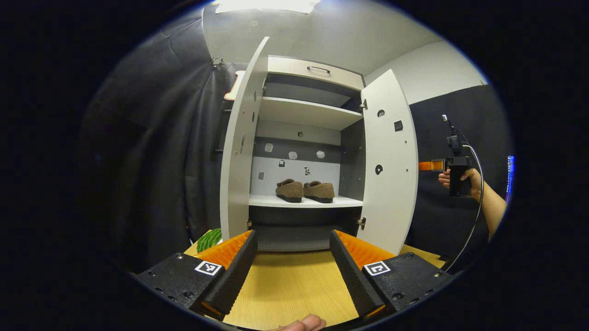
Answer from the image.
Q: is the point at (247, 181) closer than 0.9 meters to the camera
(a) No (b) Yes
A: (b)
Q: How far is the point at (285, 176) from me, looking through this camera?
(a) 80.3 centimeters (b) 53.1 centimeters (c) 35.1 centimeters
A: (a)
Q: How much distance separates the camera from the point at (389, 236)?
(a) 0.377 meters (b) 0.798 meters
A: (a)
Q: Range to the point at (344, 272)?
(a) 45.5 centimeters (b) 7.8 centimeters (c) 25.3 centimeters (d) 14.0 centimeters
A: (b)
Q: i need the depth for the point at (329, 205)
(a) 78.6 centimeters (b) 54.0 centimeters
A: (b)
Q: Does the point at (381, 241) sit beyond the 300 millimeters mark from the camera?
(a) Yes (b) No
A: (a)
